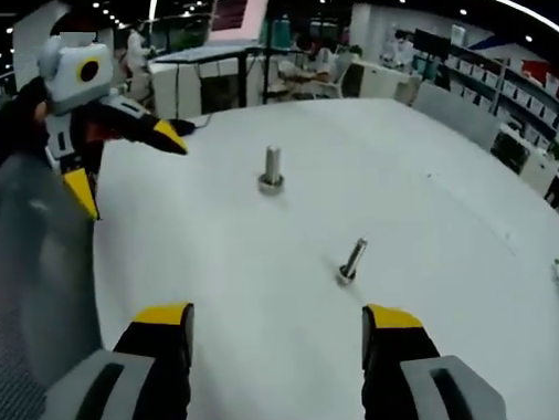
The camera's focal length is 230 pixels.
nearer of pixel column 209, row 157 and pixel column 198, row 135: pixel column 209, row 157
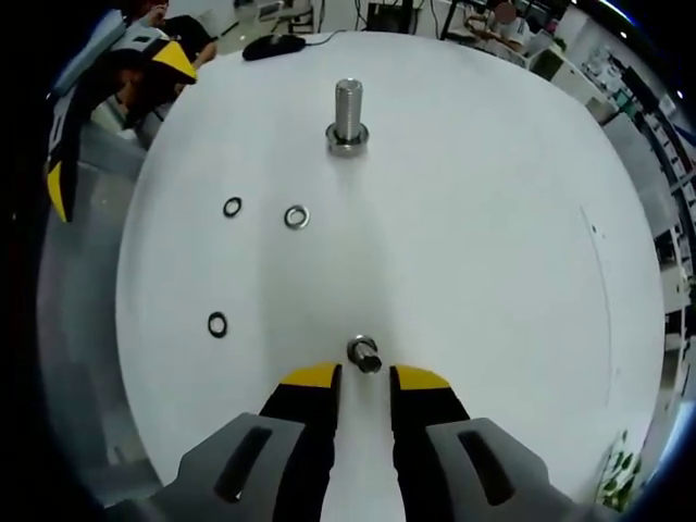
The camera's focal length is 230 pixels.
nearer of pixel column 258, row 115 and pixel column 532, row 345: pixel column 532, row 345
